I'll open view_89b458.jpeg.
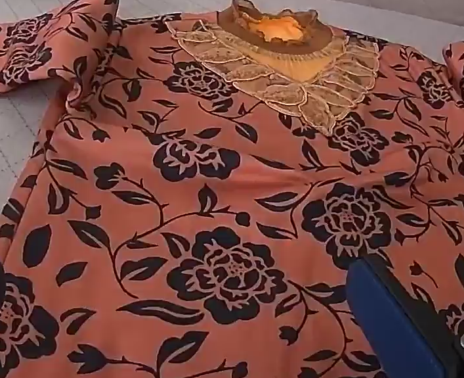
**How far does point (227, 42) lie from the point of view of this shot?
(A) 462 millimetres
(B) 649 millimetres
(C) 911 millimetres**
A

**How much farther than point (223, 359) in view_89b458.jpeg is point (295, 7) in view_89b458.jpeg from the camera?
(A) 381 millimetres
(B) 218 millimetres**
A

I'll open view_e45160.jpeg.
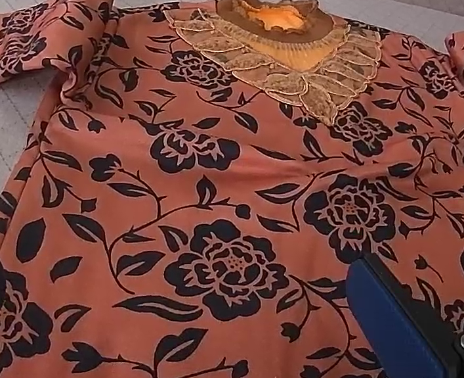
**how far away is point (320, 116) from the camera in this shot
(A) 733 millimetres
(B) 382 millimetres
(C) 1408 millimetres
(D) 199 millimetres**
B

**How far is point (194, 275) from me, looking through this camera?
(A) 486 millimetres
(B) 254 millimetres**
B

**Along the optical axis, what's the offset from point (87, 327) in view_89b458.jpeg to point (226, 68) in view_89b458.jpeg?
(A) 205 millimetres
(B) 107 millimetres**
A

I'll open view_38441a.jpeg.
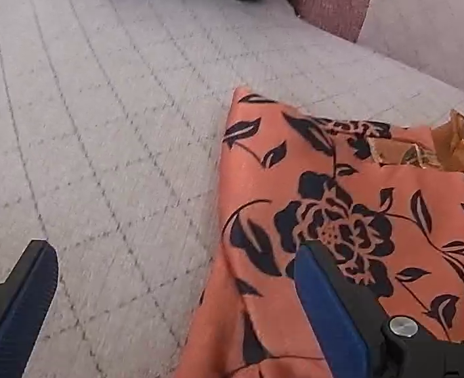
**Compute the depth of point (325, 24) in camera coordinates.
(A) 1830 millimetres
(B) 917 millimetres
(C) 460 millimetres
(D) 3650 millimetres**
C

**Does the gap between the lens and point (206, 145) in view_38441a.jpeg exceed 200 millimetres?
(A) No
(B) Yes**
B

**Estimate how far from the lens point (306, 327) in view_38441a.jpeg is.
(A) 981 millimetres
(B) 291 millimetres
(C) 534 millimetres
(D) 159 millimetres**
D

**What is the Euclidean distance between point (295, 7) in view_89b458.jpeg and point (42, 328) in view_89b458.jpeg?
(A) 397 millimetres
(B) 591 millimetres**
B

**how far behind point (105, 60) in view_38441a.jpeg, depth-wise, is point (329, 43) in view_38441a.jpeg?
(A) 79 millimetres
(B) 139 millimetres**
B

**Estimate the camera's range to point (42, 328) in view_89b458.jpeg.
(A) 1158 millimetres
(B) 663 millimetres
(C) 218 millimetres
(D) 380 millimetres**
C

